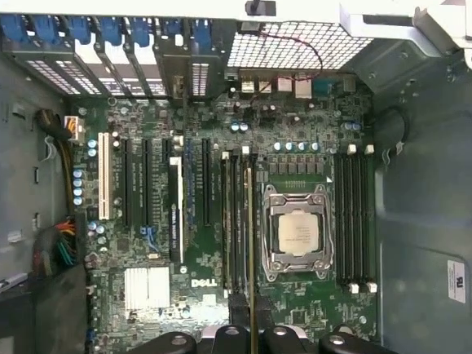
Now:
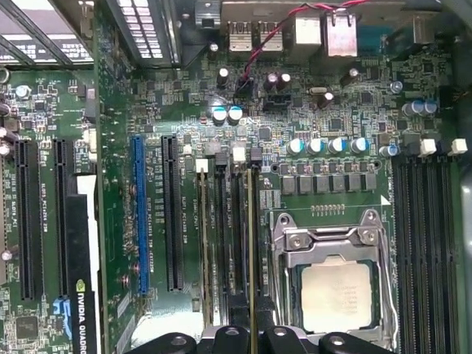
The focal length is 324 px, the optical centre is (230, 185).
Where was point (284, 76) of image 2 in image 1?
[271, 106]
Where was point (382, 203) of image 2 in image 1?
[327, 181]
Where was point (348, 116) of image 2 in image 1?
[308, 130]
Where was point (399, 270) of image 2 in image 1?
[336, 220]
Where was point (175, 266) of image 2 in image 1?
[208, 212]
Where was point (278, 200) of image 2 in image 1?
[266, 177]
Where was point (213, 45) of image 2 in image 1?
[232, 88]
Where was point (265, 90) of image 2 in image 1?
[261, 114]
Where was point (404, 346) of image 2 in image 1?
[338, 263]
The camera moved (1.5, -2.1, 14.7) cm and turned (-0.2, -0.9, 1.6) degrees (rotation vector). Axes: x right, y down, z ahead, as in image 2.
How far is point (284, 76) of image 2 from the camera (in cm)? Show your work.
In image 1: (271, 106)
Lens distortion: small
Corrected for the turn = (271, 106) rotated by (0.2, 0.9, -1.6) degrees = (274, 103)
Parallax in y = 103 - 76 = 27 px
Pixels from centre = 103 - 185 = -82 px
Depth = (focal length * move down - pixels from centre * move ahead) / parallax = (324 * (-2.1) - (-82) * 14.7) / 27 = (-680.4 - (-1205.4)) / 27 = 525 / 27 = 19.4 cm
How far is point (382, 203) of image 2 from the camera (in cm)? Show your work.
In image 1: (327, 181)
Lens distortion: small
Corrected for the turn = (327, 181) rotated by (0.2, 0.9, -1.6) degrees = (332, 177)
Parallax in x = 332 - 382 = -50 px
Pixels from centre = 332 - 230 = 102 px
Depth = (focal length * move right - pixels from centre * move ahead) / parallax = (324 * 1.5 - 102 * 14.7) / (-50) = (486 - 1499.4) / (-50) = -1013.4 / (-50) = 20.3 cm
